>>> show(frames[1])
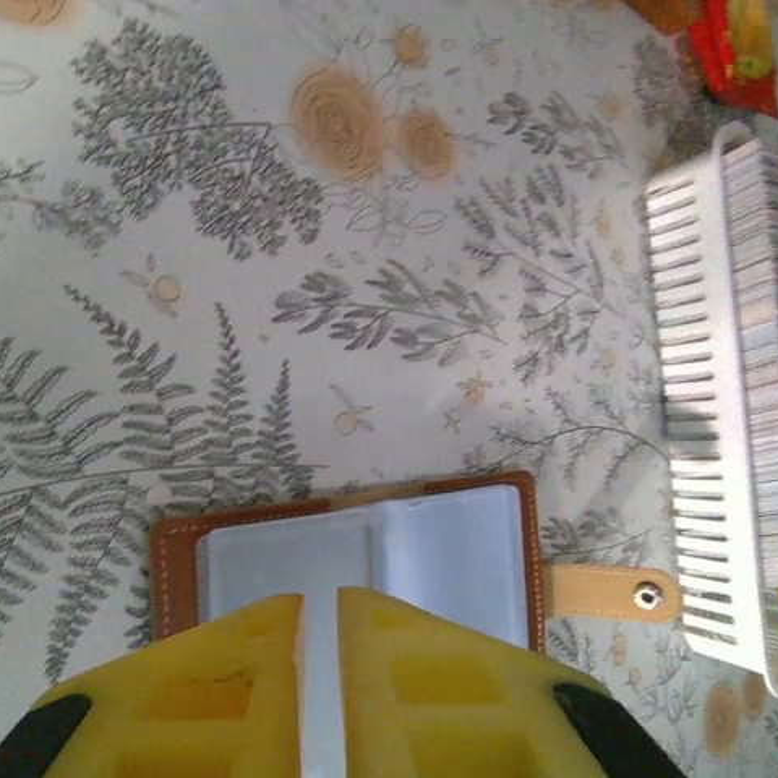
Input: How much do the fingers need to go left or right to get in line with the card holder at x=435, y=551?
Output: right: 4.1 centimeters
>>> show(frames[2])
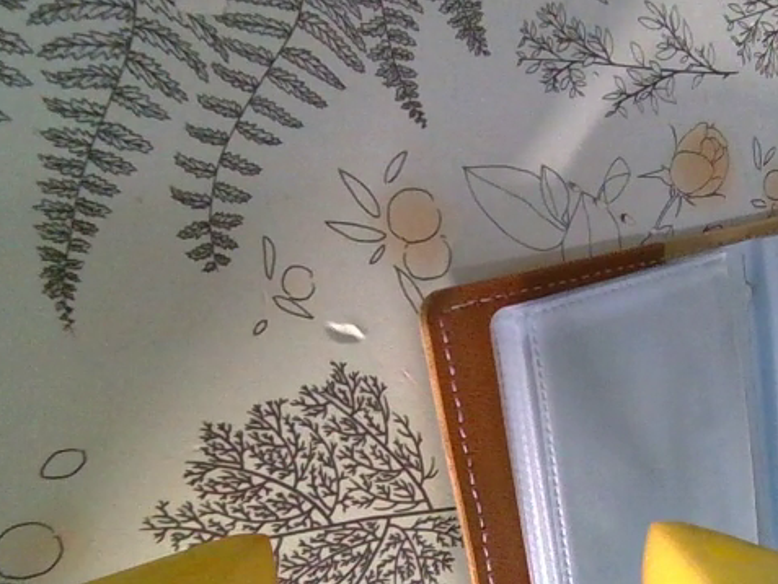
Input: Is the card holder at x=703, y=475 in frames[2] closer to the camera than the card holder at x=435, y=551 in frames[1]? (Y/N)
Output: Y
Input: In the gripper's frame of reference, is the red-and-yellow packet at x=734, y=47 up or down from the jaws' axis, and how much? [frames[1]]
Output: up: 9.2 centimeters
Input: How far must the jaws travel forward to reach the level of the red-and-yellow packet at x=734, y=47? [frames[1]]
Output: around 34.6 centimeters
